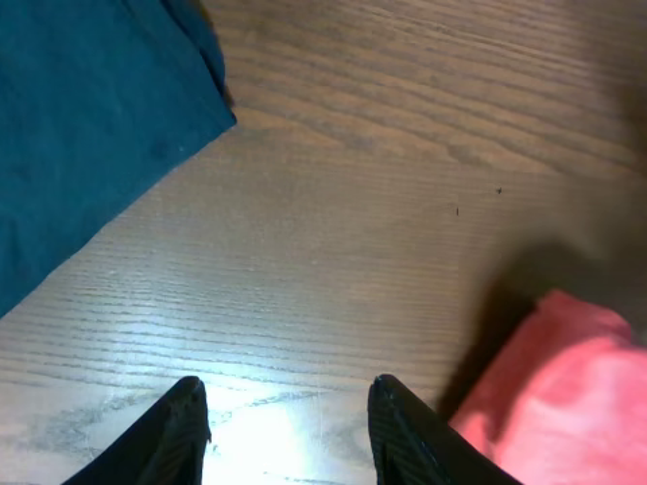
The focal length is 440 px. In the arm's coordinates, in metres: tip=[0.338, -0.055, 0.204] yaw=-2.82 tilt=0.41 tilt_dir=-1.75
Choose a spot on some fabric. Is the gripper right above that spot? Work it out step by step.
Fabric: at (35, 103)
Where the gripper would land: (225, 260)
Offset right in the picture ≈ -0.093 m
Offset up in the picture ≈ 0.087 m
Picture right, in the arm's axes = (cos(yaw), sin(yaw)) = (cos(-2.82), sin(-2.82)) = (-0.949, -0.316)
Picture up, in the arm's axes = (-sin(yaw), cos(yaw)) = (0.316, -0.949)
Move = offset right · picture right + offset up · picture up = -0.093 · (-0.949, -0.316) + 0.087 · (0.316, -0.949) = (0.116, -0.053) m
New position = tip + move = (0.338, -0.055) + (0.116, -0.053) = (0.454, -0.108) m
Length of the move = √(0.116² + (-0.053)²) = 0.128 m
Lined up (within 0.02 m)? 0.128 ≥ 0.02, so no
